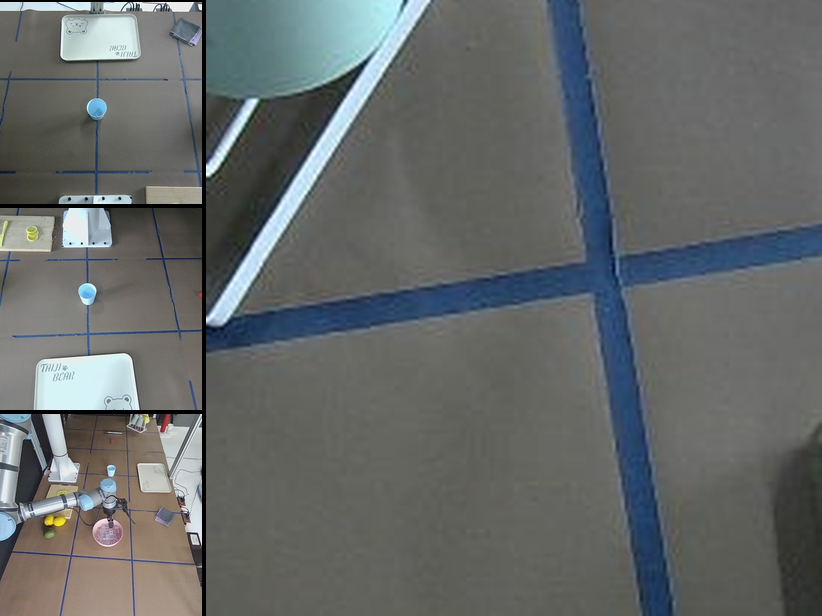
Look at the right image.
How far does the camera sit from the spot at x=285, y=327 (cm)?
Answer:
44.3
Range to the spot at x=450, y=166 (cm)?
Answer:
44.3
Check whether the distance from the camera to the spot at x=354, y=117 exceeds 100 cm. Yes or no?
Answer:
No
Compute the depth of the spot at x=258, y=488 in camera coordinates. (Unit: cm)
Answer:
43.9
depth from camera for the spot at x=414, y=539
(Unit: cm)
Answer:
43.2
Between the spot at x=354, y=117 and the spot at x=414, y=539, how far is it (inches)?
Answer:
5.2
